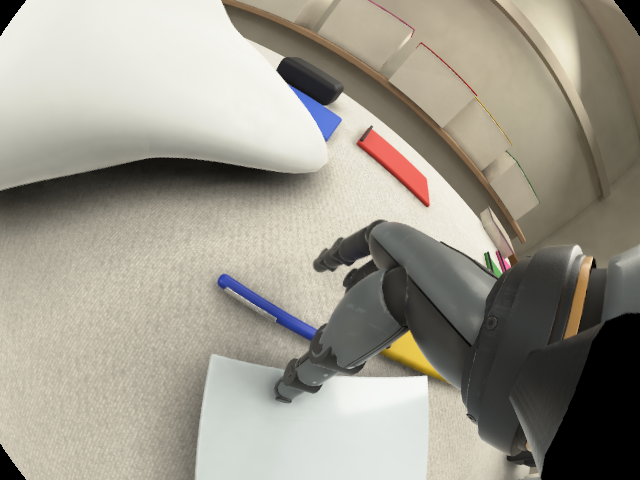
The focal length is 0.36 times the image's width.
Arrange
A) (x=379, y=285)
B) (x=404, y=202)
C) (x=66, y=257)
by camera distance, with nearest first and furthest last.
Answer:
(x=379, y=285) < (x=66, y=257) < (x=404, y=202)

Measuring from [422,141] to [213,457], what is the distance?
4.649 feet

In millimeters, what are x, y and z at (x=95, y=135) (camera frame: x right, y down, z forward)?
(-149, -69, 87)

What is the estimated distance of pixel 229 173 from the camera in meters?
0.253

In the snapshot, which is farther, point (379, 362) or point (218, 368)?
point (379, 362)

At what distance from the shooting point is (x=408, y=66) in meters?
0.797

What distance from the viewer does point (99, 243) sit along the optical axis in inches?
5.23

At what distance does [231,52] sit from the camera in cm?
19.5

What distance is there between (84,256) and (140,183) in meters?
0.096

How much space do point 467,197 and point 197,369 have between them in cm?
157.1

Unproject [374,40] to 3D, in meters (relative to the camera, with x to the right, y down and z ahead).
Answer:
(0.266, -0.974, 0.793)

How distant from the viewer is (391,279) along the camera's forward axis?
84 millimetres

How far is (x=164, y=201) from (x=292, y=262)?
0.149m

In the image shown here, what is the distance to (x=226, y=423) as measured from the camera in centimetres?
10.1

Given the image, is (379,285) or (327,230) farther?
(327,230)

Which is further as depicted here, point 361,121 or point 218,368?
point 361,121

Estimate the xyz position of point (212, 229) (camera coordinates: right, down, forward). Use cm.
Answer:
(-10.5, -1.0, 20.6)

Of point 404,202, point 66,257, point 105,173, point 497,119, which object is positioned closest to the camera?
point 66,257

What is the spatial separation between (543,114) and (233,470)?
2.534 meters

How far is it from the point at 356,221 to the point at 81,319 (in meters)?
0.346

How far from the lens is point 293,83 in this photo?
499 mm

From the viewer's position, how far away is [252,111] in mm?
185

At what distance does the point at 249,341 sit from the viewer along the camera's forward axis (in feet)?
0.563
